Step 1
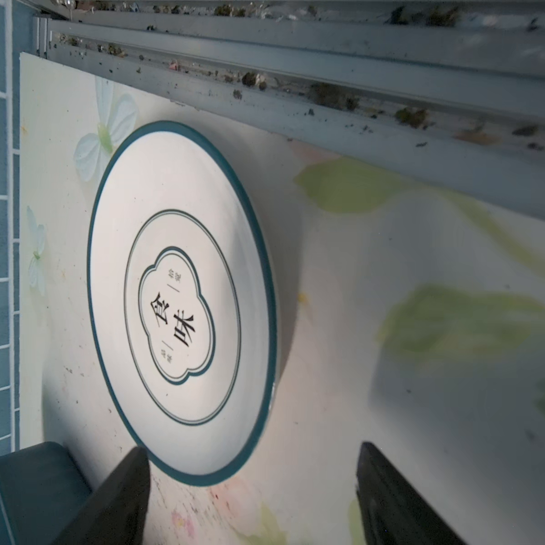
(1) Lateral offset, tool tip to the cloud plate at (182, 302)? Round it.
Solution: 0.04 meters to the left
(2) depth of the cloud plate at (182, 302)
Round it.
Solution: ~0.18 meters
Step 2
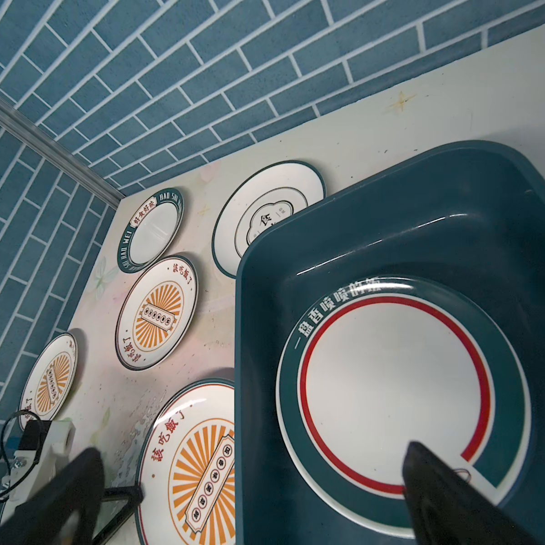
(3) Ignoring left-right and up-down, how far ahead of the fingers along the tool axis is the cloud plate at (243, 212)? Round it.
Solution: ~0.41 meters
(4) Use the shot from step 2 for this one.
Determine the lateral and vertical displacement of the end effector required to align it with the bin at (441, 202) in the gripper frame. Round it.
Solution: 0.18 meters to the right; 0.02 meters up
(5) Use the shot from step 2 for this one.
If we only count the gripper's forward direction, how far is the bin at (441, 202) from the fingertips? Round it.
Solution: ~0.22 meters
